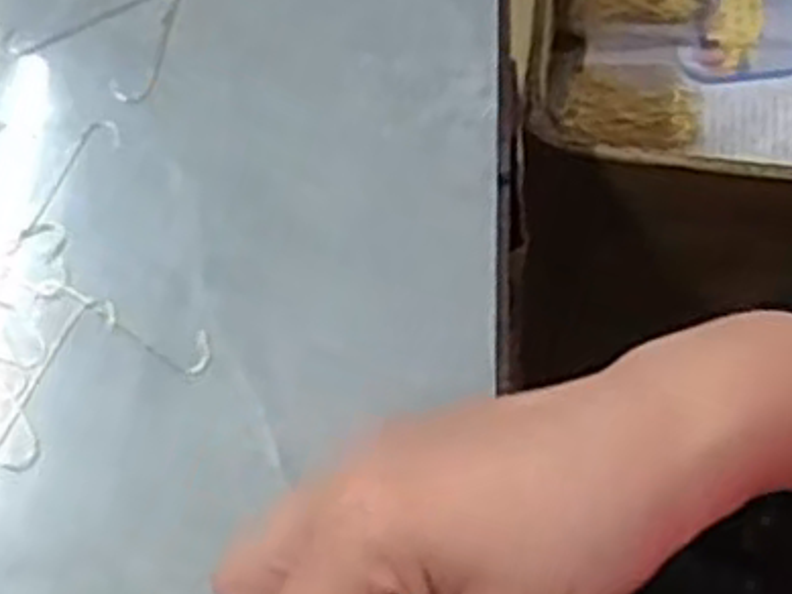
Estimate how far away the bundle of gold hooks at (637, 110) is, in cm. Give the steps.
Endpoints: (557, 104), (701, 116)
Real span ≈ 8.0 cm
Span in pixels = √((701 − 557)² + (116 − 104)²) = 144 px
Focal length ≈ 1230 px
Distance = focal length × real span ÷ span in pixels = 1230 × 8.0 ÷ 144 = 68.3 cm
